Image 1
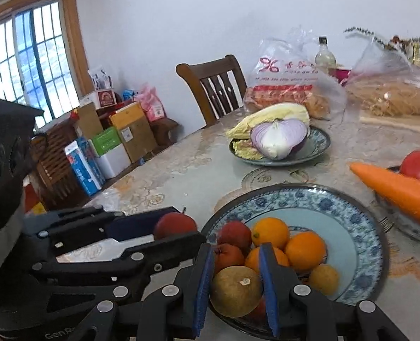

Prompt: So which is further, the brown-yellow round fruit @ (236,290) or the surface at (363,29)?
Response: The surface at (363,29), by depth.

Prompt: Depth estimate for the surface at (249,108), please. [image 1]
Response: Roughly 587 mm.

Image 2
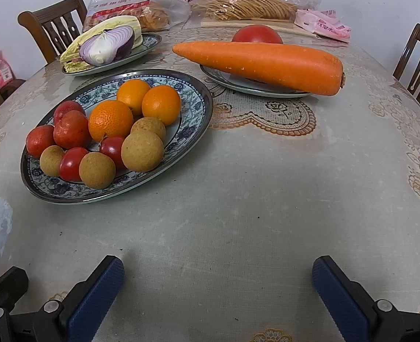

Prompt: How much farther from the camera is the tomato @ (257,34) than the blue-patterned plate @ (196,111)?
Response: Roughly 44 mm farther from the camera.

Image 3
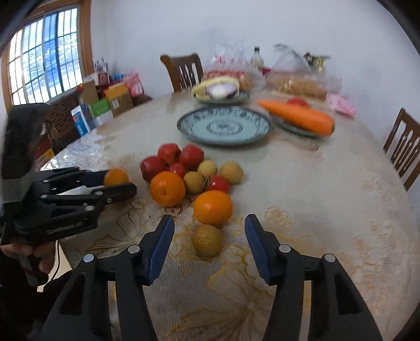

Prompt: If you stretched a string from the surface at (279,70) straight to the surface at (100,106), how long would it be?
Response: About 1631 mm.

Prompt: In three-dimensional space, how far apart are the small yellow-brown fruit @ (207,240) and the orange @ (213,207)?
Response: ~28 mm

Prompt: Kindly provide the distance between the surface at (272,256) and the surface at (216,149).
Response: My estimate is 194 mm.

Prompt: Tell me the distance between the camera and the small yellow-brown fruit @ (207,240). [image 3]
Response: The depth is 114 mm.

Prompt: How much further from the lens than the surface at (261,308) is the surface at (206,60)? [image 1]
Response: Approximately 1198 mm.

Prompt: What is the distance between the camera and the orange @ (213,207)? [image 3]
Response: About 130 mm from the camera.

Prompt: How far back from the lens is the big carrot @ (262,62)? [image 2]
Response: 184 mm.

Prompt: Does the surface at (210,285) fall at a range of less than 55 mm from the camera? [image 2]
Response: no

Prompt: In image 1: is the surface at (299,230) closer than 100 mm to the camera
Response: no

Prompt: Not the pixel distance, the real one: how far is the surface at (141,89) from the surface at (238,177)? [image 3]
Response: It's about 1920 mm.

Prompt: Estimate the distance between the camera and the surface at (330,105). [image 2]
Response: Its depth is about 218 mm.

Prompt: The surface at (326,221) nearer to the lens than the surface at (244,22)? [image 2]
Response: yes

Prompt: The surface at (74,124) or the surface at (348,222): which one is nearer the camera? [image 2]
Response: Should be the surface at (348,222).

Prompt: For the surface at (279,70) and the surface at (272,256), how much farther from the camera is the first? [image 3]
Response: I'd say 541 mm.

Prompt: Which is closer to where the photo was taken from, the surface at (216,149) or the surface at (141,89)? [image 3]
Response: The surface at (216,149), by the look of it.

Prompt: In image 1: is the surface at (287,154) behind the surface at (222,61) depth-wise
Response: no

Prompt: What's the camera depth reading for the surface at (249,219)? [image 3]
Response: The depth is 108 mm.

